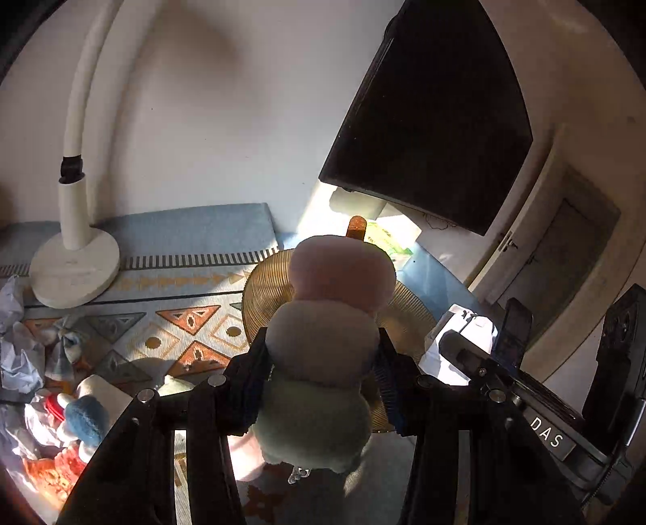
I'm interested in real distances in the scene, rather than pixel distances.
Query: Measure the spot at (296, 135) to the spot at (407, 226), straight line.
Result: 33.8 centimeters
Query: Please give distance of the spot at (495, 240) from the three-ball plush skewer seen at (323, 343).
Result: 195.8 centimeters
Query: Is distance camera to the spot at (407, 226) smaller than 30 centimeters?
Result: no
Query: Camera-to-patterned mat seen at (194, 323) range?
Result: 26.2 centimeters
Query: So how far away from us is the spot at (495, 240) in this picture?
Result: 152.5 centimeters
